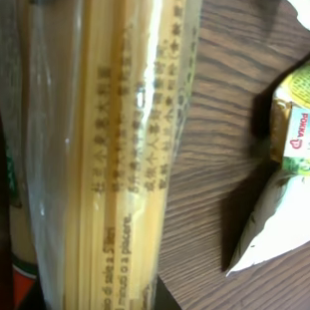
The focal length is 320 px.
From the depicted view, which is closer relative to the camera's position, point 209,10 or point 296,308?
point 209,10

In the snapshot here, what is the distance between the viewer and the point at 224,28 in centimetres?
18.0

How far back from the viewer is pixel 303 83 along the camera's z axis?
0.222m

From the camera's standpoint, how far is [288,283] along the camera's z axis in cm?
33.7

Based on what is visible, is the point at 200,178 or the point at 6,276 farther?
the point at 200,178

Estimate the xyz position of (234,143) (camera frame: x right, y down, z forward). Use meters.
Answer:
(0.048, -0.007, 0.211)

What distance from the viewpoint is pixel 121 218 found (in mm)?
55

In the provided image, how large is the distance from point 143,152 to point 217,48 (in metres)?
0.141

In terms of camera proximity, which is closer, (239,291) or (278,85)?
(278,85)

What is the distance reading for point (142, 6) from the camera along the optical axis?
0.163 feet

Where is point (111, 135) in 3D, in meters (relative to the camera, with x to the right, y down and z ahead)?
(-0.007, -0.003, 0.052)

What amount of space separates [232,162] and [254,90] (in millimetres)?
47

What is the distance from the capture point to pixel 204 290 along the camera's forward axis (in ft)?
0.740

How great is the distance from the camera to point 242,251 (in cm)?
22.0

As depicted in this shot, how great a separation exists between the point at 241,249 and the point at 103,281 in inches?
7.08

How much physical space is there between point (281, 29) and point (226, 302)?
7.66 inches

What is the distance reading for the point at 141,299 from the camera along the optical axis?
0.198 feet

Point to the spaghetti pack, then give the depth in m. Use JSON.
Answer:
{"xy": [100, 161], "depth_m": 0.053}
